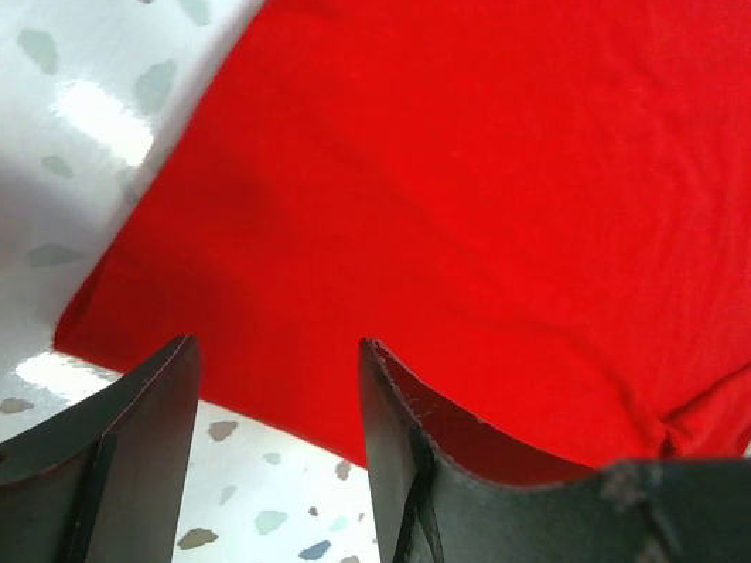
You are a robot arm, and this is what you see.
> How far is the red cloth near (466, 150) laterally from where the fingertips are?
2.9 inches right
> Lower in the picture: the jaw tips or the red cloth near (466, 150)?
The jaw tips
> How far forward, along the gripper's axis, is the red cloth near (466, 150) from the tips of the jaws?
About 4.0 inches
